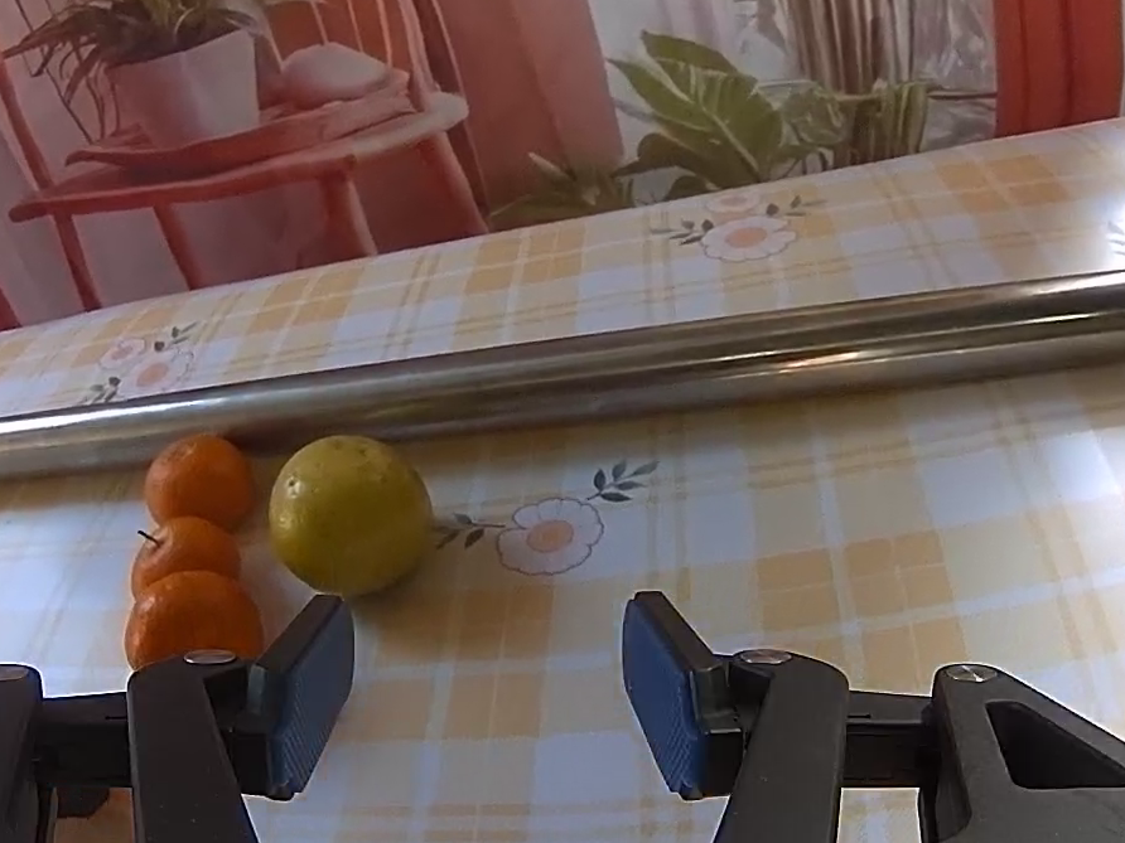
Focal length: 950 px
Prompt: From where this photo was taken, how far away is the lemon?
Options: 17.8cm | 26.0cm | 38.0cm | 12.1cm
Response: 26.0cm

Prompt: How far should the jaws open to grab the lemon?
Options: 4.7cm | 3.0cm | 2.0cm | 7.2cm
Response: 4.7cm

